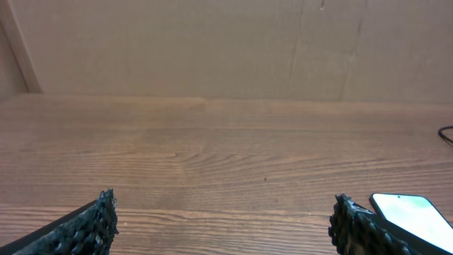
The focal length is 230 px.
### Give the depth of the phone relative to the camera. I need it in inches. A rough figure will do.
12 inches

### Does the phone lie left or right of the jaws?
right

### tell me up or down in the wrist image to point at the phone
down

